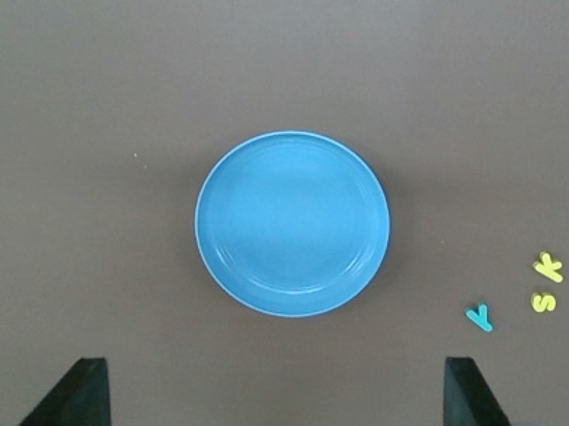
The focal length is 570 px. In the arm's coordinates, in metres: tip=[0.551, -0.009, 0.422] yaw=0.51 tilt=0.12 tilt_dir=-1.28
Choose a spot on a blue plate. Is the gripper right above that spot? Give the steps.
Blue plate: pixel (292, 223)
Where the gripper would land: (314, 133)
Error right in the image ≈ -0.025 m
Error up in the image ≈ -0.098 m
Image right, in the arm's axes = (cos(yaw), sin(yaw)) = (cos(0.51), sin(0.51)) = (0.873, 0.488)
Image up, in the arm's axes = (-sin(yaw), cos(yaw)) = (-0.488, 0.873)
Move = error right × image right + error up × image up = -0.025 × (0.873, 0.488) + (-0.098) × (-0.488, 0.873) = (0.026, -0.098) m
Target = tip + move = (0.551, -0.009) + (0.026, -0.098) = (0.577, -0.107) m
Length of the move = √(0.026² + (-0.098)²) = 0.101 m
Lined up (within 0.02 m)? 0.101 ≥ 0.02, so no
